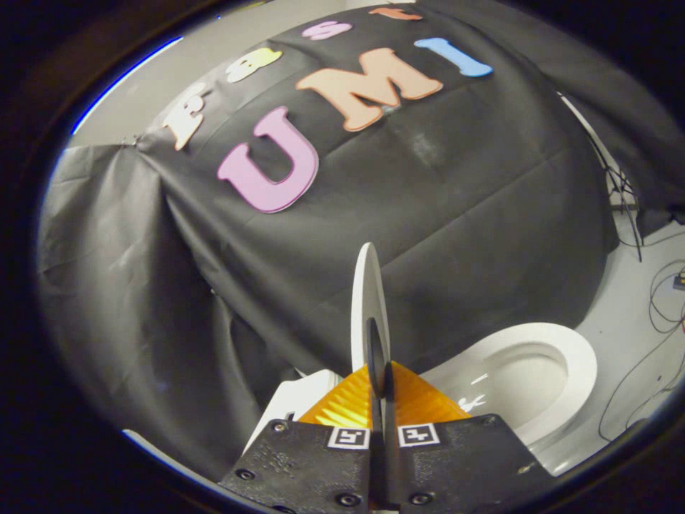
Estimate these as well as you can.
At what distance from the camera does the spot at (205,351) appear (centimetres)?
approximately 43.5 cm
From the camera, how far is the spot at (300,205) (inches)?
approximately 23.3 in
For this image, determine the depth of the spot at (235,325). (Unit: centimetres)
approximately 56.2 cm
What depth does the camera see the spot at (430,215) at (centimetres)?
approximately 50.6 cm
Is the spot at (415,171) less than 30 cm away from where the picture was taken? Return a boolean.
false
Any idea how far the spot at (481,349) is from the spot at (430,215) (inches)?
approximately 14.7 in
